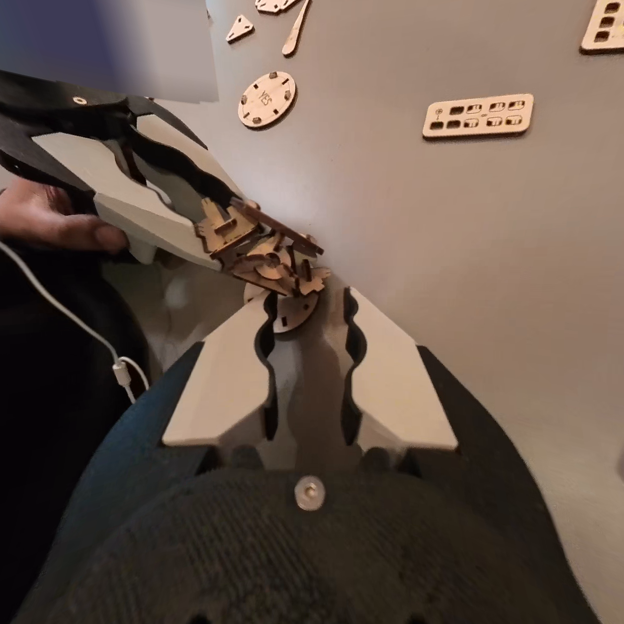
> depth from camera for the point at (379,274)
About 15 cm.
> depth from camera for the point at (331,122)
About 19 cm.
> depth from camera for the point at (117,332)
About 20 cm.
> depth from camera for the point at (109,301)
About 22 cm.
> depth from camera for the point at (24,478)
About 15 cm.
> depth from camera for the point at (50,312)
About 18 cm.
